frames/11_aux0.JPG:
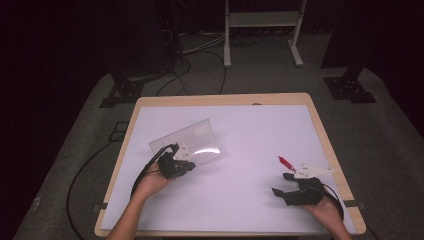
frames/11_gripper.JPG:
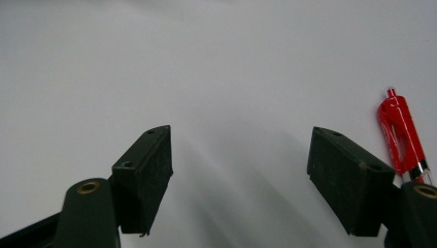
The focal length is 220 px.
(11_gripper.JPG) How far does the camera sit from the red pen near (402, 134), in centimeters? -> around 12.9cm
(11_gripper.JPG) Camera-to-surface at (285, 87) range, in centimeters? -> around 16.5cm
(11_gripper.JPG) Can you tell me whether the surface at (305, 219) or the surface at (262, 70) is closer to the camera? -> the surface at (305, 219)
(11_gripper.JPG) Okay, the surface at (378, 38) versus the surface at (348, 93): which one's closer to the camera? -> the surface at (348, 93)
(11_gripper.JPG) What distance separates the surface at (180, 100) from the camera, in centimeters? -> around 16.4cm
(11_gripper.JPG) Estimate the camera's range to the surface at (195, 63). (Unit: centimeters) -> around 18.4cm
